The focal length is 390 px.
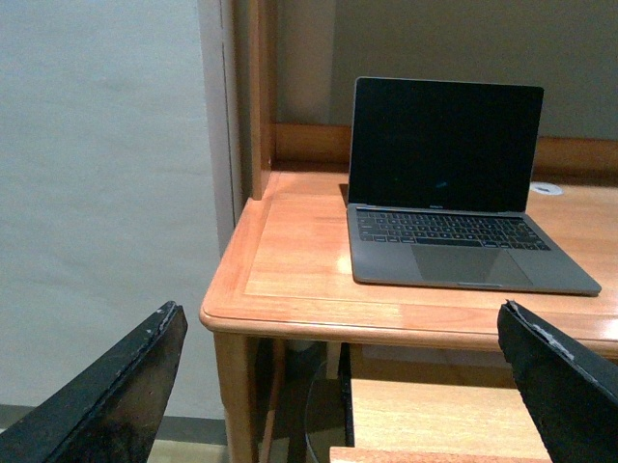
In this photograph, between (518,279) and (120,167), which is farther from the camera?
(120,167)

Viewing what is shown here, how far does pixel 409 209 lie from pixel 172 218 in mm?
411

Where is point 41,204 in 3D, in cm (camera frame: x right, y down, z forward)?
(-47.4, -5.9, 67.6)

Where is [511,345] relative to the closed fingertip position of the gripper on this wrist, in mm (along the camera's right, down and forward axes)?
(41, 6, -7)

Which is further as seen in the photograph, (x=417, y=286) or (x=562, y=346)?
(x=417, y=286)

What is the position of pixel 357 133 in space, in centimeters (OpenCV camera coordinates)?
(7.5, -15.9, 59.2)

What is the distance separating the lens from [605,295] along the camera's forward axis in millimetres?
427

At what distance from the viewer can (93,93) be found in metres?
0.585

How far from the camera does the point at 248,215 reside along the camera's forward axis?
582 millimetres

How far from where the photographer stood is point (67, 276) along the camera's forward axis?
0.754 metres

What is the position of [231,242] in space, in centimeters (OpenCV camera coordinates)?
(-10.3, 0.7, 51.2)

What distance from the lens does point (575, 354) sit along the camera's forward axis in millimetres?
78

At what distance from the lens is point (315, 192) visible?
0.665 m

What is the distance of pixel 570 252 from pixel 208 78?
1.880 ft

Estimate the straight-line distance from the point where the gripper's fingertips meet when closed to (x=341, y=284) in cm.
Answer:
33.7

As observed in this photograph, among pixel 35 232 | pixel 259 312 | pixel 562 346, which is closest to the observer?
pixel 562 346

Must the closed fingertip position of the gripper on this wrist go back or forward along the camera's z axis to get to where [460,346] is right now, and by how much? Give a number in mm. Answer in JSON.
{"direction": "forward", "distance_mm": 265}

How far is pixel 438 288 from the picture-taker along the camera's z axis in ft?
1.419

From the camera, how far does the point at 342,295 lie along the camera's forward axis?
0.418 metres

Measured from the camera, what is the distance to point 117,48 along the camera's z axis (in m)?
0.555

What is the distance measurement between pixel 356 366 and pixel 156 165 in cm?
46.1

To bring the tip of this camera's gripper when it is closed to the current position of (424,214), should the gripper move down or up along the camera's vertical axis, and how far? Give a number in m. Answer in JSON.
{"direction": "up", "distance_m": 0.056}

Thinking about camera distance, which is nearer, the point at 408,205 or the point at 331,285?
the point at 331,285

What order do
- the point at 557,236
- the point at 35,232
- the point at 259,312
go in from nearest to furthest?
the point at 259,312 < the point at 557,236 < the point at 35,232

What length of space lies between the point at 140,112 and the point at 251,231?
10.53 inches

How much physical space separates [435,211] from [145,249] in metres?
0.522
